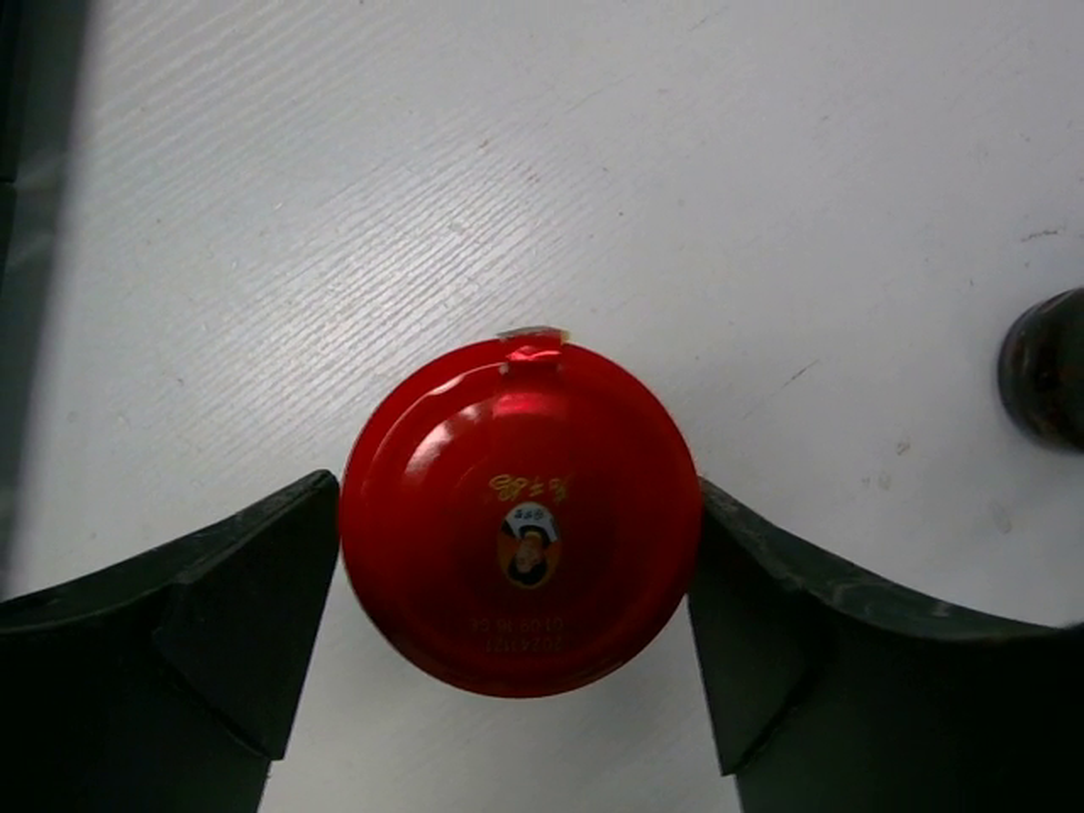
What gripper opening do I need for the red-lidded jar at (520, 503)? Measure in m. ~0.063 m.
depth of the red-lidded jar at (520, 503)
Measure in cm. ~11.2 cm.
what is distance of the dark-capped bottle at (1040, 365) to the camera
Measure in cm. ~24.5 cm.
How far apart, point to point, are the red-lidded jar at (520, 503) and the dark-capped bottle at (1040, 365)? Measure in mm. ~236 mm.
